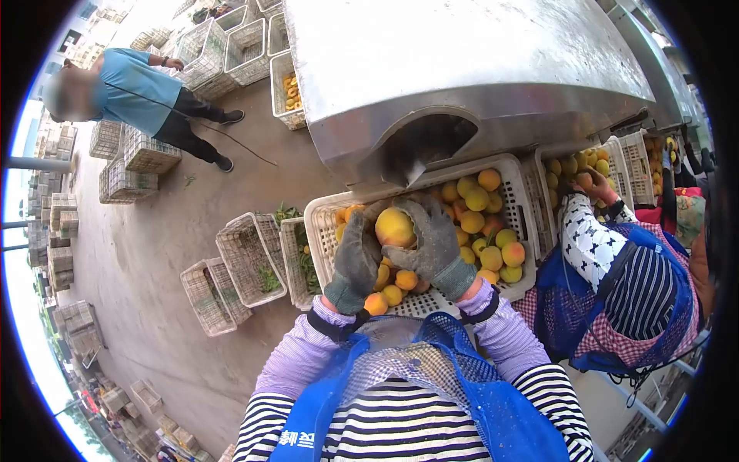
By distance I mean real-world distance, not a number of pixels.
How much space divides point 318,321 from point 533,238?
1.713ft

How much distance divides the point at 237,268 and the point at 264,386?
135.0 cm

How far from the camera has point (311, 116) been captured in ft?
0.668

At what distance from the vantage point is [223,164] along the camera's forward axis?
1513mm

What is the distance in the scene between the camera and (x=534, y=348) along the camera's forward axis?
0.869 ft

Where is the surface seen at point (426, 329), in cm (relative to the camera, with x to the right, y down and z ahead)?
(11.2, 18.0, 38.6)

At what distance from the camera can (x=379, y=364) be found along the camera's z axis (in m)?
0.233

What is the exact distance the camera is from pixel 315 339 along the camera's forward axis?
1.033 feet

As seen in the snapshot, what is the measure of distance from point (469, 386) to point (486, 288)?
141 mm

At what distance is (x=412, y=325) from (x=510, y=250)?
317 millimetres

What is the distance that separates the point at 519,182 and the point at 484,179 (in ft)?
0.364

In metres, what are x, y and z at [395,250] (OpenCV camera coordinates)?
(0.044, 0.029, 0.324)

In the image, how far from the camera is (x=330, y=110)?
20.1 centimetres

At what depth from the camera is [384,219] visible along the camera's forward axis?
0.343m

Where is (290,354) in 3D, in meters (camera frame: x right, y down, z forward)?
(-0.112, 0.190, 0.308)

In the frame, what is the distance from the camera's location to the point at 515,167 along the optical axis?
47.4cm

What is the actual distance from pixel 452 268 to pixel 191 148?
1.749m

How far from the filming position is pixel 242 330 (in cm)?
161.2
